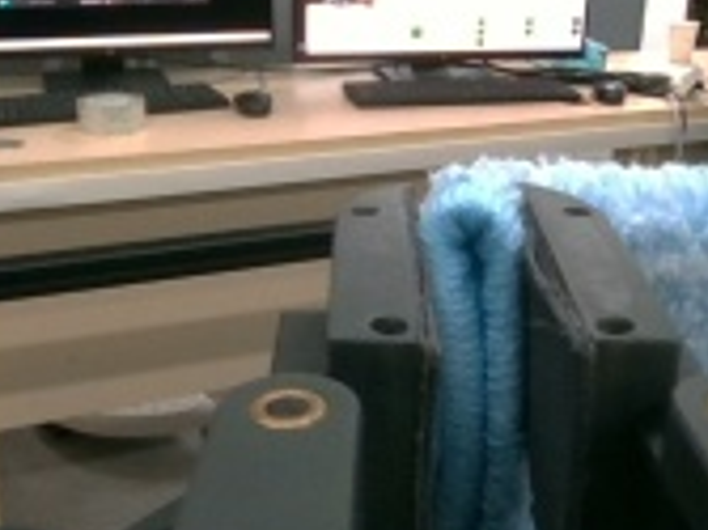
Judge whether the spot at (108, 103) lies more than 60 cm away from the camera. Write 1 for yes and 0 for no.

1

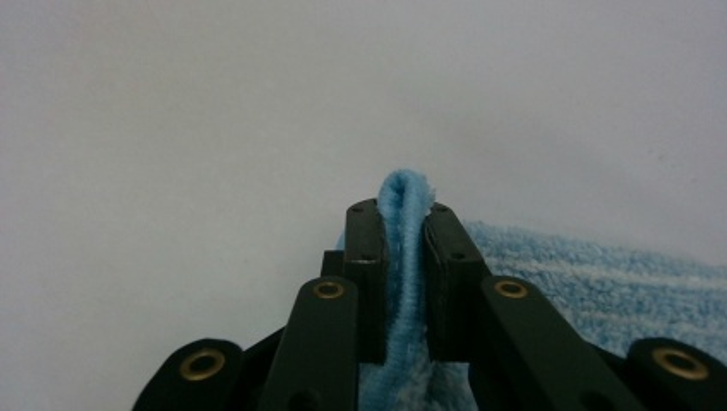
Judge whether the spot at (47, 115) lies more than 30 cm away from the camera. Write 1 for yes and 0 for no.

0

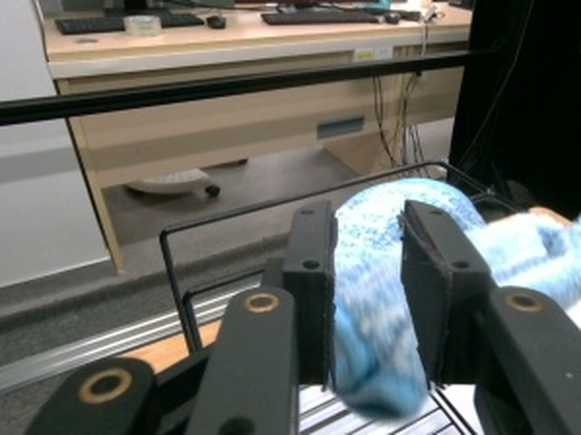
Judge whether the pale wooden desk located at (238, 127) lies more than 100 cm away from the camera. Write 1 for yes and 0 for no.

1

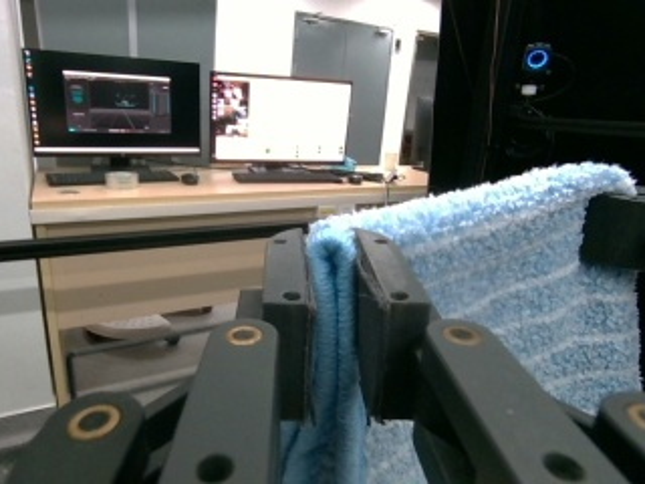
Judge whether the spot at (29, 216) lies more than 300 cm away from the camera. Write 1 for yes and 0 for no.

0

